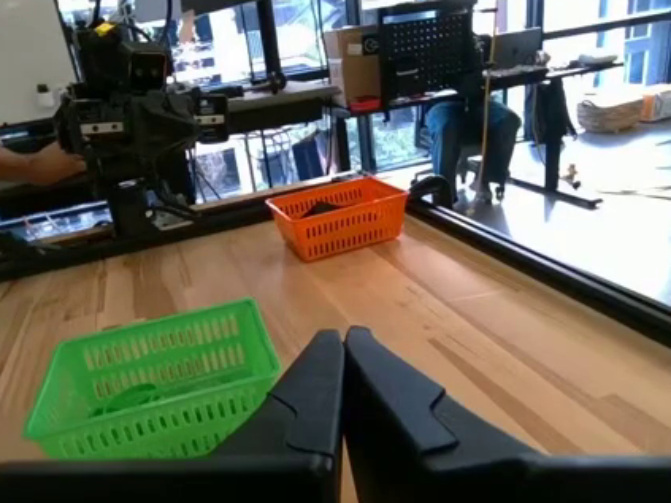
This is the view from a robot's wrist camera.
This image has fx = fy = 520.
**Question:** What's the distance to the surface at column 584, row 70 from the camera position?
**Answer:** 2.73 m.

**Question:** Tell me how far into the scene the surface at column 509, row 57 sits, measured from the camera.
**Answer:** 2.58 m.

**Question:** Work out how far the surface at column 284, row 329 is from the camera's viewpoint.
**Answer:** 0.47 m.

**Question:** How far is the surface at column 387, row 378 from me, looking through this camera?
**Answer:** 0.08 m.

